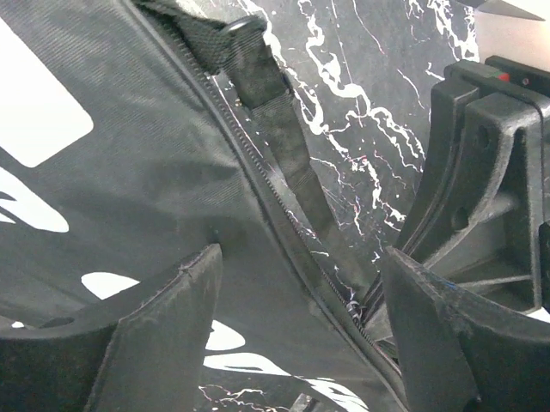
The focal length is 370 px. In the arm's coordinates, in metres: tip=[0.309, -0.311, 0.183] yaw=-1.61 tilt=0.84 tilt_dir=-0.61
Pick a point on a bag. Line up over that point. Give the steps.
Bag: at (113, 173)
Going straight down, the gripper lands at: (296, 252)
Gap right in the picture ≈ -0.062 m
Gap up in the picture ≈ 0.034 m
Picture right, in the arm's axes = (cos(yaw), sin(yaw)) = (cos(-1.61), sin(-1.61)) = (-0.039, -0.999)
Picture up, in the arm's axes = (-sin(yaw), cos(yaw)) = (0.999, -0.039)
Move = gap right × picture right + gap up × picture up = -0.062 × (-0.039, -0.999) + 0.034 × (0.999, -0.039) = (0.036, 0.061) m
New position = tip + move = (0.309, -0.311) + (0.036, 0.061) = (0.345, -0.250) m
Distance to move = √(0.036² + 0.061²) = 0.071 m
Already lined up (within 0.02 m)? 0.071 ≥ 0.02, so no
